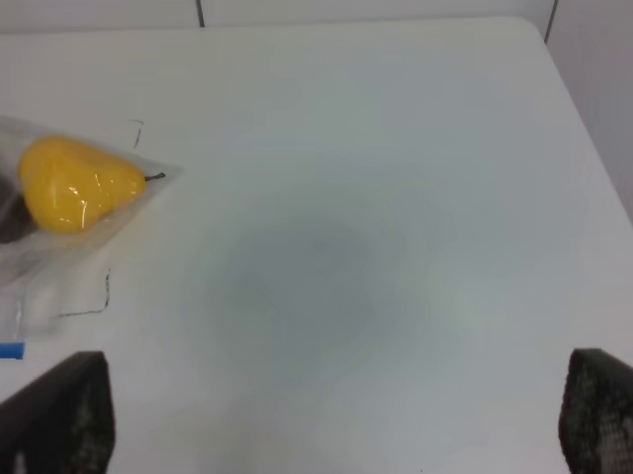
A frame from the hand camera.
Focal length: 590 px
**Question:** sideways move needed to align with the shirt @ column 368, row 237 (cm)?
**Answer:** The camera can't see the shirt from here.

